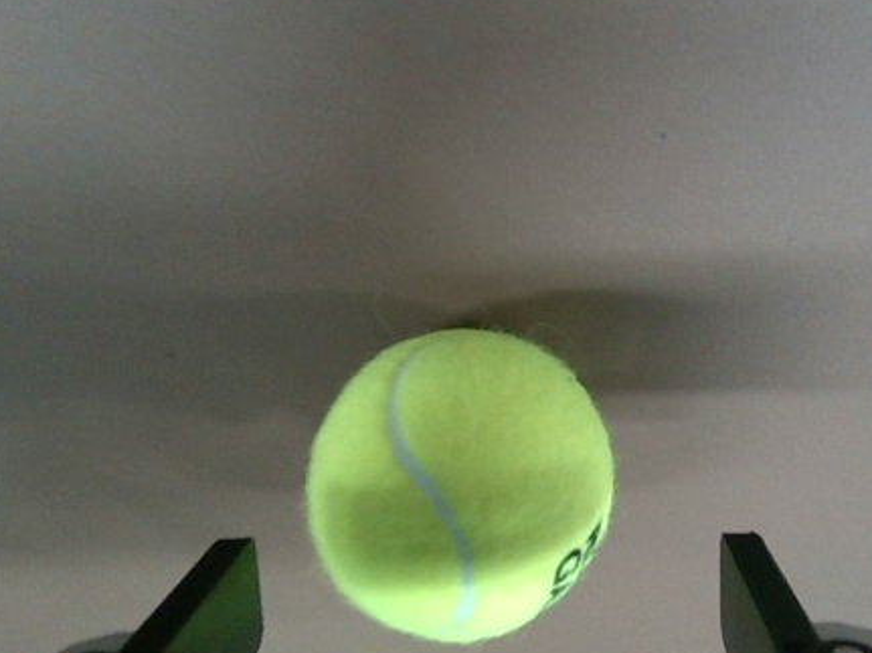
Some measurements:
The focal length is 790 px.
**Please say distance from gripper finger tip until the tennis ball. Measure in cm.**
2.1

